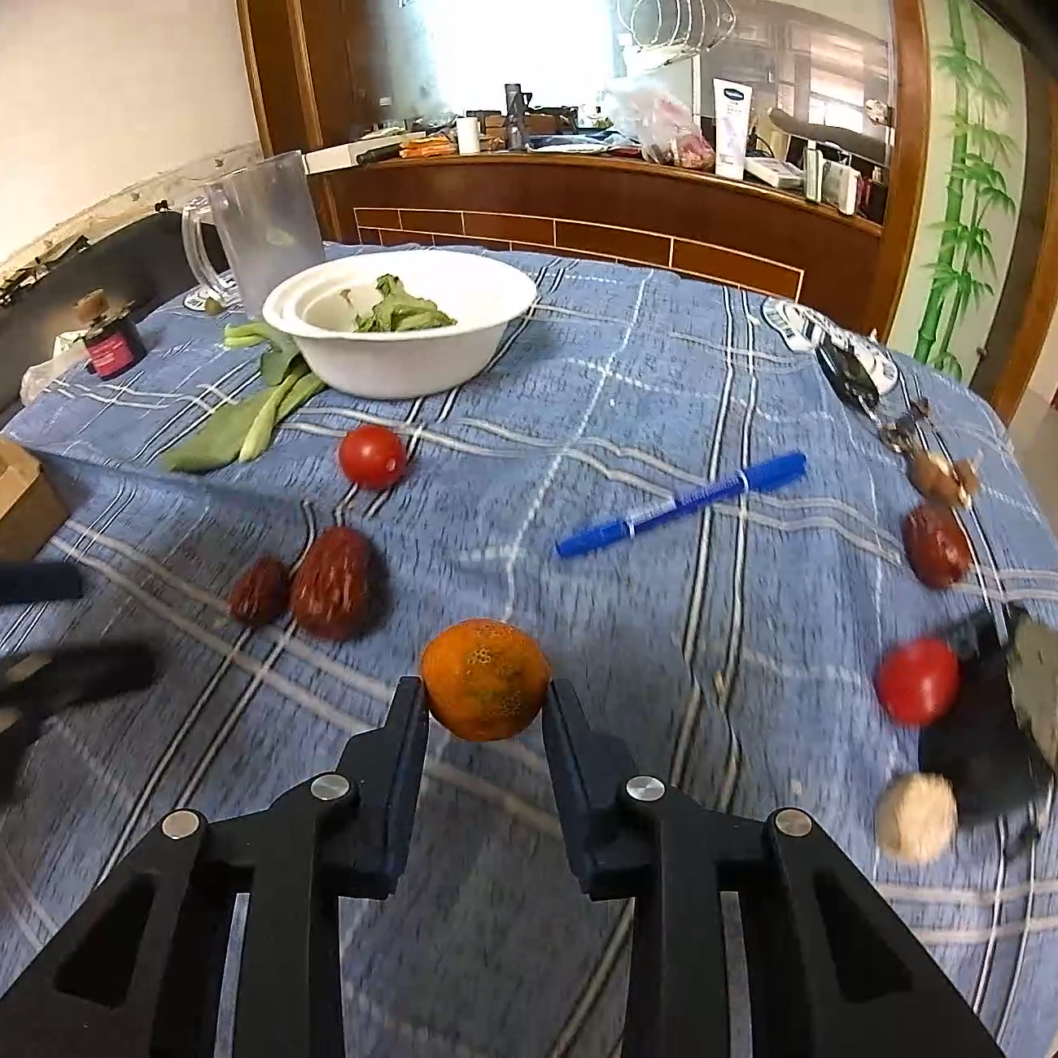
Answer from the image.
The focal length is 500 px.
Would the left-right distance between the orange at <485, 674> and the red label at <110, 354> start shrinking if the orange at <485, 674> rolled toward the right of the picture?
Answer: no
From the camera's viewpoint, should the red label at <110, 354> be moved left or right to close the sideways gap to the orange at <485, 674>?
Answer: right
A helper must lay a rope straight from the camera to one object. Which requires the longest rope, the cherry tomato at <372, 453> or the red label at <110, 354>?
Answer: the red label
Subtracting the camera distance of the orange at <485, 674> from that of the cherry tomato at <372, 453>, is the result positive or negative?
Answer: positive
